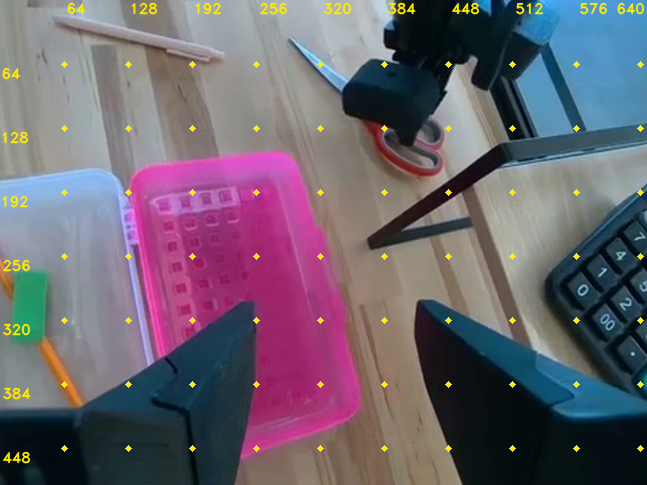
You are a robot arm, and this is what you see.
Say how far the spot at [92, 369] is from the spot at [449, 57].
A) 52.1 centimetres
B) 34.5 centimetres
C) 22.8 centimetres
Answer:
B
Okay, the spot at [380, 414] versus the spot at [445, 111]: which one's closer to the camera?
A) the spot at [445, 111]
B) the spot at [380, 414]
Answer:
B
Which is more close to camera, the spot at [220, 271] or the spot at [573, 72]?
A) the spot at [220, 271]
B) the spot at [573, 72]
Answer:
A
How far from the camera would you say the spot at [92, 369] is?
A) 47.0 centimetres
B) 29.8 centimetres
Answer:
B
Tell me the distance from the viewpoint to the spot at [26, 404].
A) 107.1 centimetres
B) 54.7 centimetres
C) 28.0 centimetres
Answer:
C
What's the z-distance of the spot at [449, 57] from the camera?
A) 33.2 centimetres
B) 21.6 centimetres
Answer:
A
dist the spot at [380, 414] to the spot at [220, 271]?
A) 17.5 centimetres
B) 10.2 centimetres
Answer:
A
